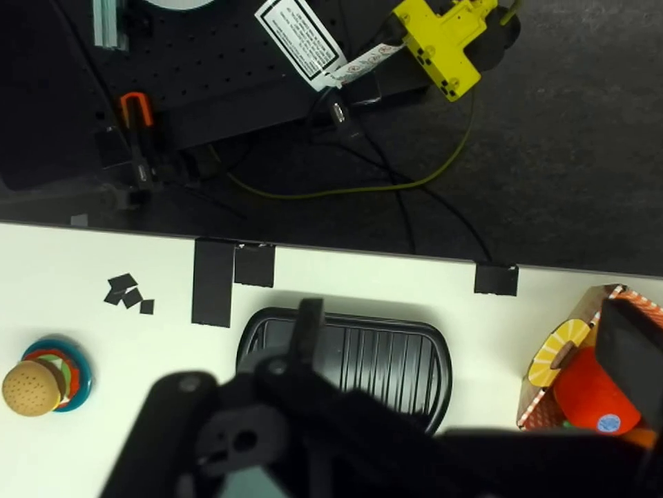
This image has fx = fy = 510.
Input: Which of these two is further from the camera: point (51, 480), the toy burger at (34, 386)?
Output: Point (51, 480), by depth.
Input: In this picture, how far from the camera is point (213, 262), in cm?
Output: The depth is 62.7 cm.
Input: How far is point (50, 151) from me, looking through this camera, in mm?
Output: It's 620 mm away.
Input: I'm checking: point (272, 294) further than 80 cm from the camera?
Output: no
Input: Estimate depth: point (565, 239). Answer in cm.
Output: Its depth is about 135.2 cm.
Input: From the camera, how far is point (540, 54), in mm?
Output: Its depth is about 1284 mm.
